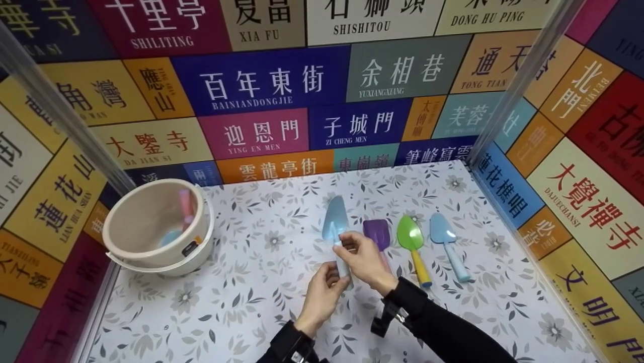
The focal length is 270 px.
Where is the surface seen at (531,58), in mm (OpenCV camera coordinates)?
(563, -332, 692)

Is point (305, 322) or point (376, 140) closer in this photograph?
point (305, 322)

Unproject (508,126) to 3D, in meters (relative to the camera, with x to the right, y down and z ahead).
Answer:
(0.596, -0.184, 0.819)

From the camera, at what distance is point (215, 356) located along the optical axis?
22.76 inches

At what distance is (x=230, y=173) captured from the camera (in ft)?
2.948

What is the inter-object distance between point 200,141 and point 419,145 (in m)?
0.716

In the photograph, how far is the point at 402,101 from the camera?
778mm

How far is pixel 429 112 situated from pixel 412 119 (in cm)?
5.3

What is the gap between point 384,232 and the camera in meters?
0.753

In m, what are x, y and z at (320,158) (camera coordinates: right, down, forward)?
(0.017, -0.092, 0.898)

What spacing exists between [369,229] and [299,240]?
20.6 centimetres

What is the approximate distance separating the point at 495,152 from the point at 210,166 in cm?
94.8

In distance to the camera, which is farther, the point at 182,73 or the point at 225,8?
the point at 182,73

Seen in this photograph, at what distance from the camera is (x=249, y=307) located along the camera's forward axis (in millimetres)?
645

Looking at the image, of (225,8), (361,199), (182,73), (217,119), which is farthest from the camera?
(361,199)

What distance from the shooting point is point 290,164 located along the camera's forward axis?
905 mm

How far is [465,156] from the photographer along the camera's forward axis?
3.209 feet

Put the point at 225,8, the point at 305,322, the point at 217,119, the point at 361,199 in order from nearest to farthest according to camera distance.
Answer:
the point at 305,322 → the point at 225,8 → the point at 217,119 → the point at 361,199

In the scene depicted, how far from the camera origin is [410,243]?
740mm

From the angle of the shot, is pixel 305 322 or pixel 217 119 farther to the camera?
pixel 217 119

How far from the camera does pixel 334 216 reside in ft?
1.743

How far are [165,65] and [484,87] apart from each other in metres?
0.841

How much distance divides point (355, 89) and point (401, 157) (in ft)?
1.119
